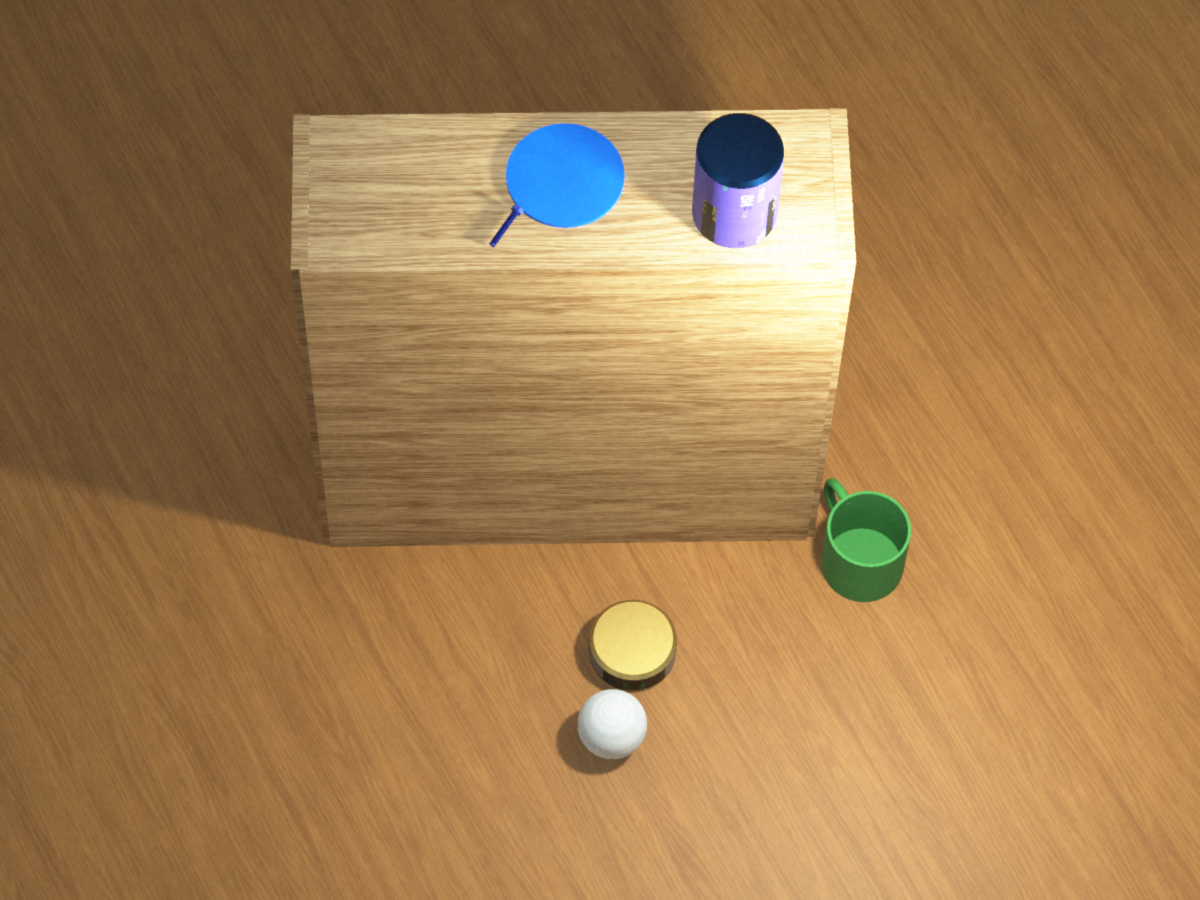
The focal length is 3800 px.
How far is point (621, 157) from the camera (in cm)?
331.7
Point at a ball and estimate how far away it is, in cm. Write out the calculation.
Location: (612, 724)
Endpoints: (612, 689), (612, 758)
Span in the image = 758 − 689 = 69 px
Physical span ≈ 6.5 cm
Depth = focal length × physical span ÷ span in the image = 3800 × 6.5 ÷ 69 = 358.0 cm
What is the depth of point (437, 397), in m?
3.48
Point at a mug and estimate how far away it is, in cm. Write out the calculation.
Location: (864, 543)
Endpoints: (864, 601), (868, 491)
Span in the image = √((868 − 864)² + (601 − 491)²) = 110 px
Physical span ≈ 10.8 cm
Depth = focal length × physical span ÷ span in the image = 3800 × 10.8 ÷ 110 = 373.1 cm
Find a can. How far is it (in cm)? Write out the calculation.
Location: (632, 645)
Endpoints: (633, 600), (633, 690)
Span in the image = 690 − 600 = 90 px
Physical span ≈ 8.9 cm
Depth = focal length × physical span ÷ span in the image = 3800 × 8.9 ÷ 90 = 375.8 cm
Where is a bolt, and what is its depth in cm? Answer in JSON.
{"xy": [506, 224], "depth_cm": 327.7}
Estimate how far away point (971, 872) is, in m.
3.61
